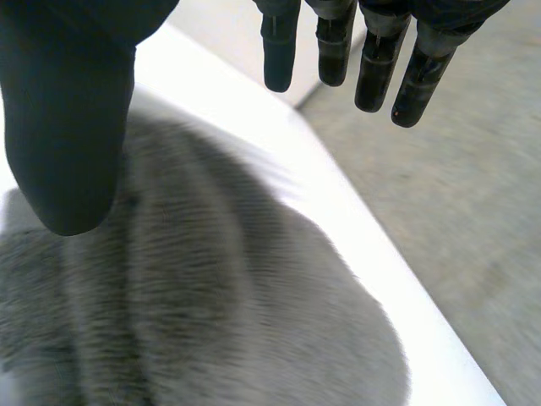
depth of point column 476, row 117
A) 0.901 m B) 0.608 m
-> B)
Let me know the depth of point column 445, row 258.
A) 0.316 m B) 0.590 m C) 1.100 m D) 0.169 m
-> B)
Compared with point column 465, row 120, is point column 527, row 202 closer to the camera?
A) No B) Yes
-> B)
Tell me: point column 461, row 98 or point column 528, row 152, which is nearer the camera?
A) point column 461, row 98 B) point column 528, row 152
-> B)
